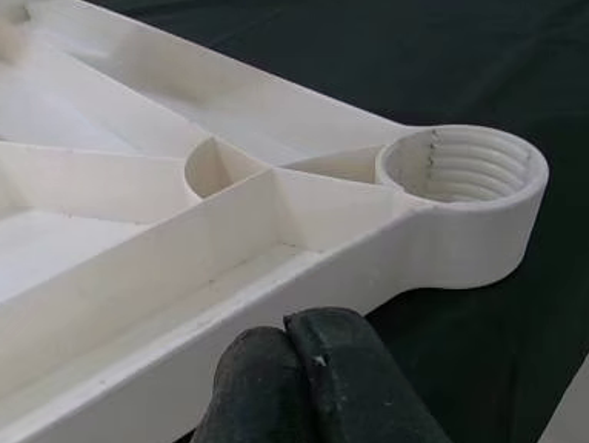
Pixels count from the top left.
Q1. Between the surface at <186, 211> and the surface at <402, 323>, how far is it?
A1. 7.2 centimetres

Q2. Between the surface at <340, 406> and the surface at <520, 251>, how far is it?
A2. 15.3 centimetres

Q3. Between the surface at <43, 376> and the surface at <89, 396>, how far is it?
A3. 4.0 centimetres

